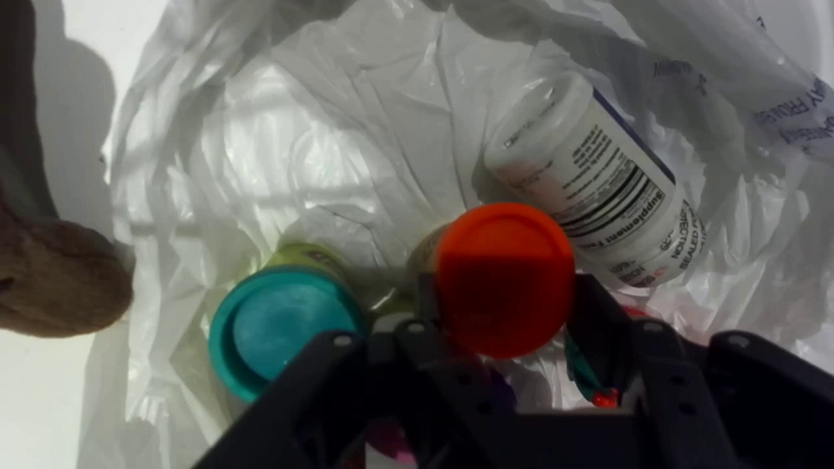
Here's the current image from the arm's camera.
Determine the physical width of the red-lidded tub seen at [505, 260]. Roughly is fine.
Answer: roughly 46mm
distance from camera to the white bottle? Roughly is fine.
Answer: Maybe 162mm.
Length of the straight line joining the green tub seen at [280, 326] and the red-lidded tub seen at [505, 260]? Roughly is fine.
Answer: approx 76mm
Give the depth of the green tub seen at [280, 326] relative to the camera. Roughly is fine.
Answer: I'd say 155mm.
